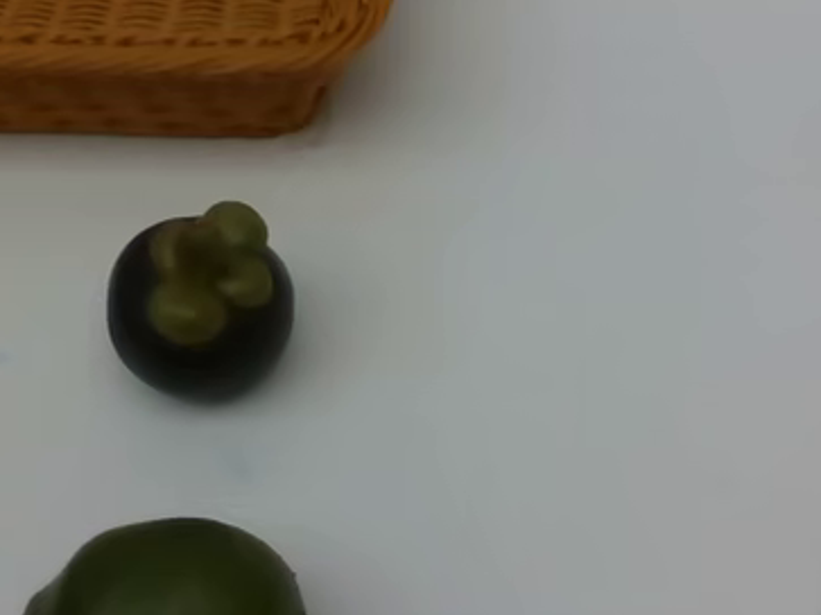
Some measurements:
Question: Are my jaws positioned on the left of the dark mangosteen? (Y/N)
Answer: N

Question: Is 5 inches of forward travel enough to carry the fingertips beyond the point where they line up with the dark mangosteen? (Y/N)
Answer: N

